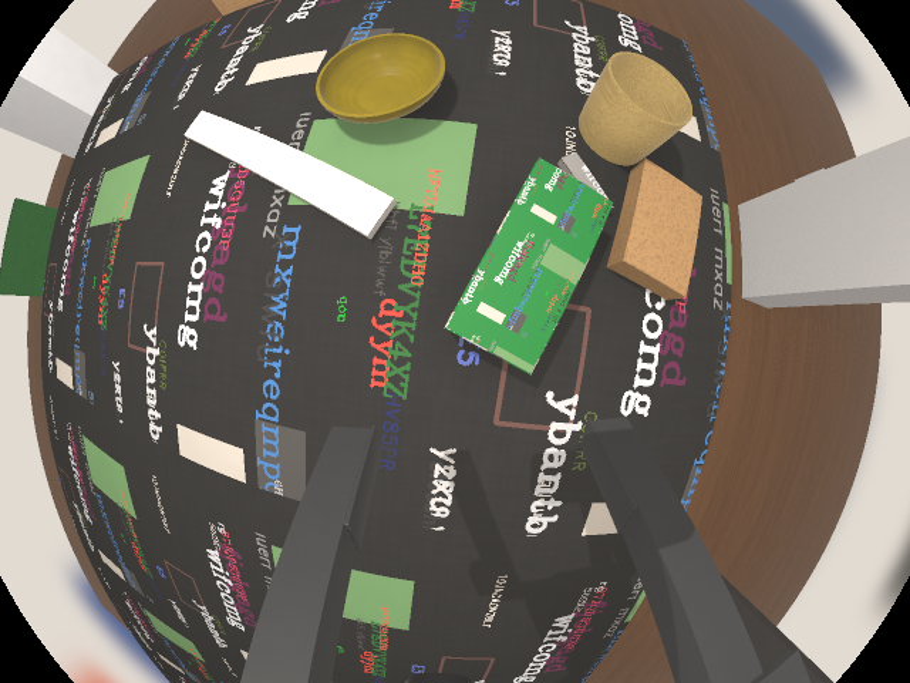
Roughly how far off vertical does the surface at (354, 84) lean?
about 58 degrees
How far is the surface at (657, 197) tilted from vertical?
about 90 degrees
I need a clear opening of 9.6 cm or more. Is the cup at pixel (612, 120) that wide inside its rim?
no
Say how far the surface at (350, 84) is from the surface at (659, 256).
about 27.9 cm
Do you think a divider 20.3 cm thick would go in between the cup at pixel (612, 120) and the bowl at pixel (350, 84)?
no
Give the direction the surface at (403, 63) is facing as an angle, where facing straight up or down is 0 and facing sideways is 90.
about 36 degrees
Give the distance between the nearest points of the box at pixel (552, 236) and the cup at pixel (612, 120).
about 5.9 cm
